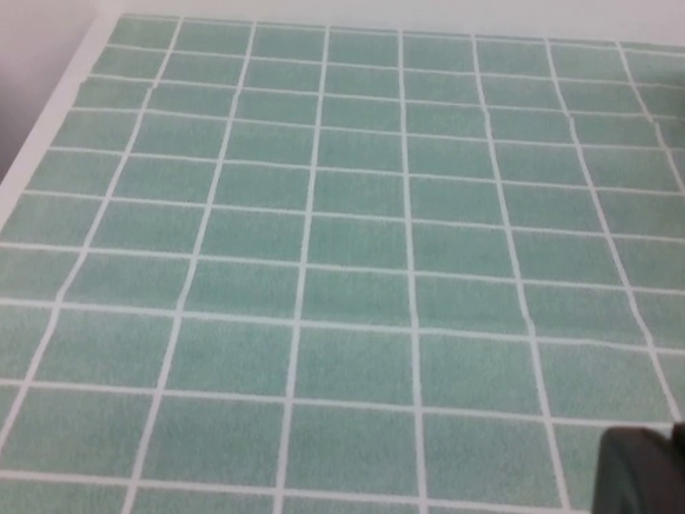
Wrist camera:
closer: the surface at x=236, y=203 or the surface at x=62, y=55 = the surface at x=236, y=203
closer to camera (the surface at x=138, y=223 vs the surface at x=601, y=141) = the surface at x=138, y=223
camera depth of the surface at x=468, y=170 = 48.3 centimetres
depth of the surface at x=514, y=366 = 35.4 centimetres
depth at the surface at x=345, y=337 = 35.9 centimetres
